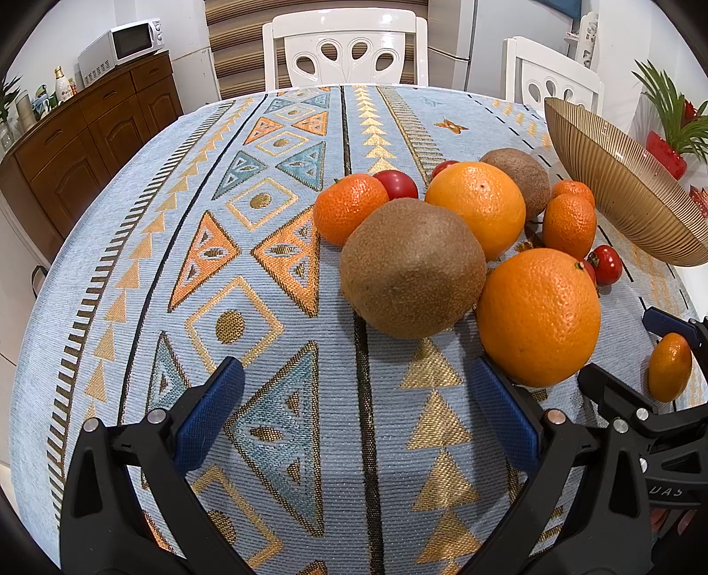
Looking at the kiwi located at x=411, y=266, how wide is it? Give it in millimetres. Leave out the unit. 54
